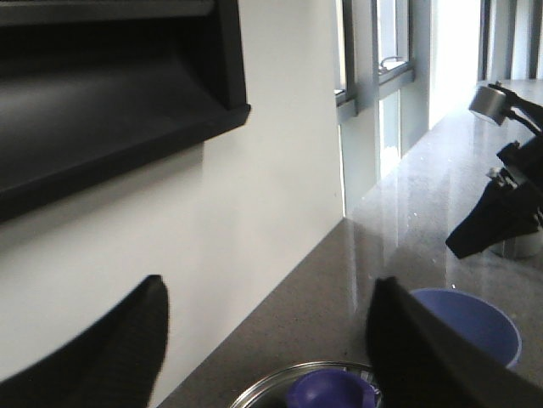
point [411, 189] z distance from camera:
100.4 centimetres
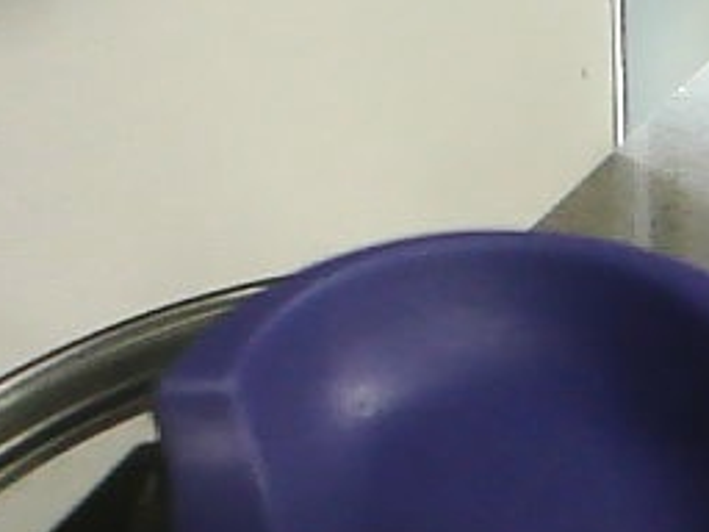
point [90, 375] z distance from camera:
17.6 centimetres
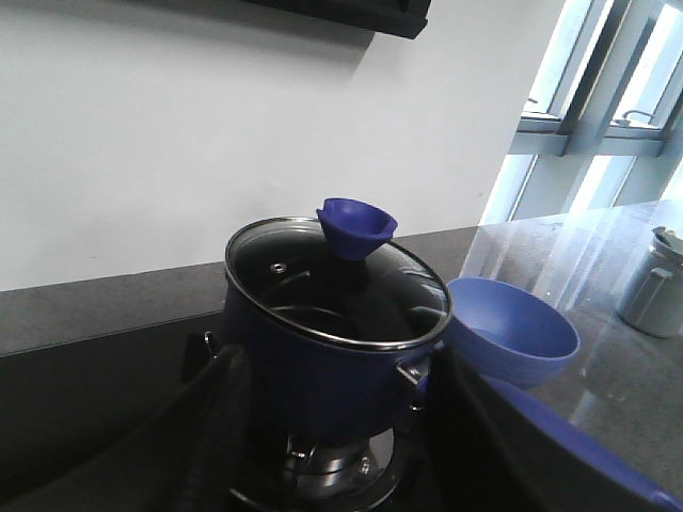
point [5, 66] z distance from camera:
41.6 centimetres
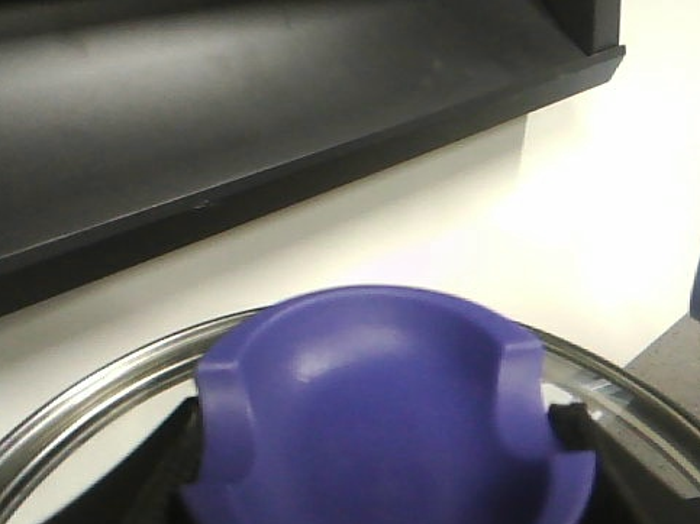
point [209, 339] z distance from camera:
16.9 centimetres
